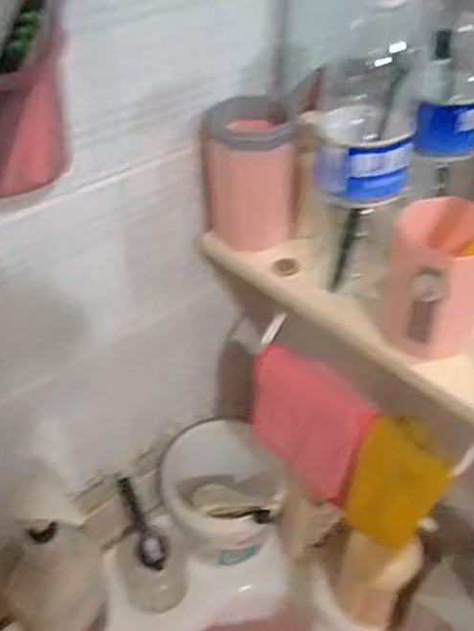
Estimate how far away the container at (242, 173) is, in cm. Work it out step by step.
Opposite edges: (248, 95), (248, 251)
True size ~ 12.9 cm
Apparent size = 251 - 95 = 156 px
Focal length ~ 660 px
Depth = focal length * true size / apparent size = 660 * 12.9 / 156 = 54.6 cm
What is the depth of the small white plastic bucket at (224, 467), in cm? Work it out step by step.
Opposite edges: (219, 418), (219, 565)
True size ~ 16.5 cm
Apparent size = 565 - 418 = 147 px
Depth = focal length * true size / apparent size = 660 * 16.5 / 147 = 74.1 cm
